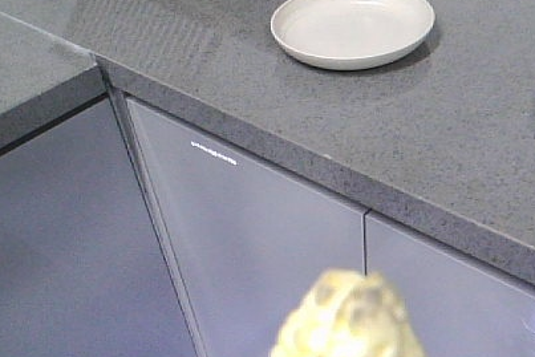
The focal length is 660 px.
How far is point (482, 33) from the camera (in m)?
0.800
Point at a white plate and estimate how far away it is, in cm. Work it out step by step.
Pixel: (345, 25)
Opposite edges: (271, 26), (432, 26)
Apparent size = 432 - 271 = 161 px
True size: about 19.3 cm
Distance = focal length * true size / apparent size = 660 * 19.3 / 161 = 79.1 cm
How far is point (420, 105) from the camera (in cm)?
69.8
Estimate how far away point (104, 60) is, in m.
0.824
